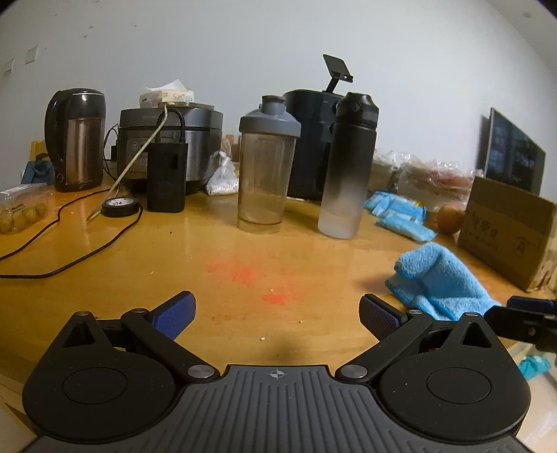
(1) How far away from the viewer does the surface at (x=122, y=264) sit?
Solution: 26.0 centimeters
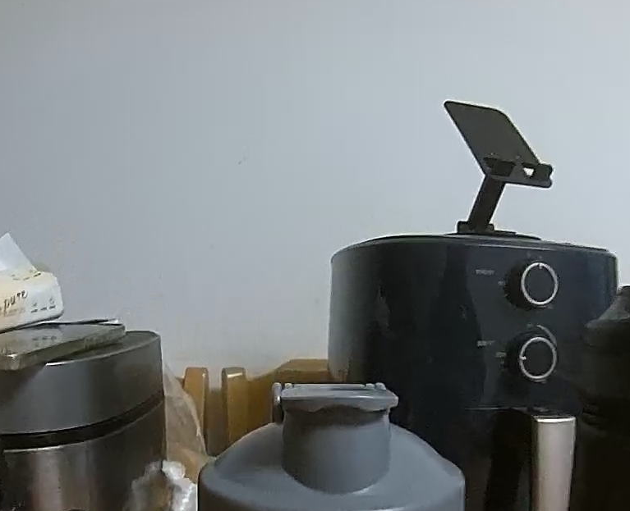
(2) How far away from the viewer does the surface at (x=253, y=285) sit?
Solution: 88.2 centimeters
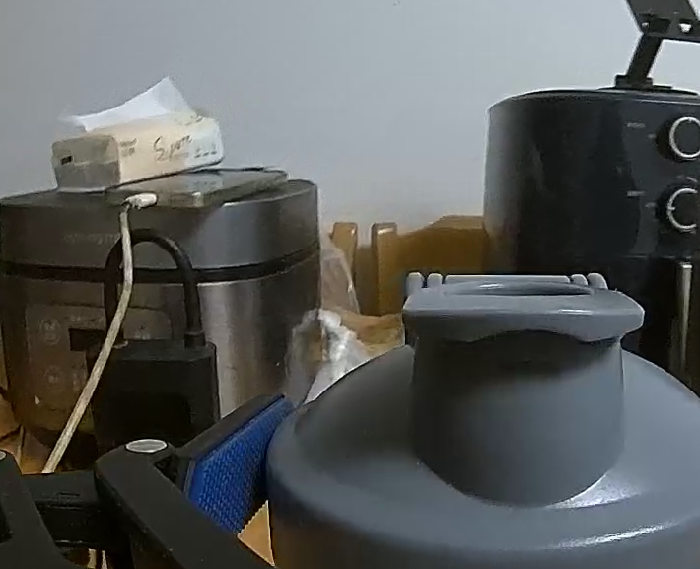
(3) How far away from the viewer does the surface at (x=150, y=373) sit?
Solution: 38.4 centimeters
